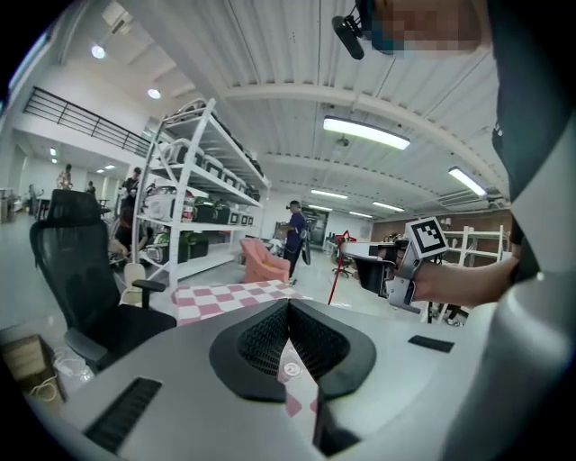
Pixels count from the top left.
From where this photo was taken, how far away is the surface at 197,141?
Its depth is about 0.76 metres.
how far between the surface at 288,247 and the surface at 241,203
I get 1.20 metres.
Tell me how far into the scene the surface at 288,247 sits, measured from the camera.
It's roughly 2.56 metres from the lens.
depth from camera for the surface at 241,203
Approximately 2.42 metres.
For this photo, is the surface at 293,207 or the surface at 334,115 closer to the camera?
Going with the surface at 334,115.
